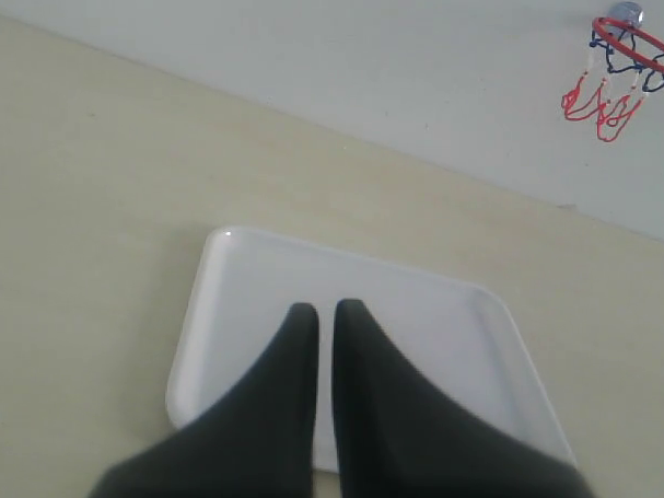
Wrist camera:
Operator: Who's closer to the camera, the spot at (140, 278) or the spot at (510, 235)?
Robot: the spot at (140, 278)
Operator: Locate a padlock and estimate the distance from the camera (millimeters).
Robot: padlock not visible
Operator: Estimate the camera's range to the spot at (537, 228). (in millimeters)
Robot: about 640 millimeters
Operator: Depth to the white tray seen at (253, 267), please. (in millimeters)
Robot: about 410 millimeters
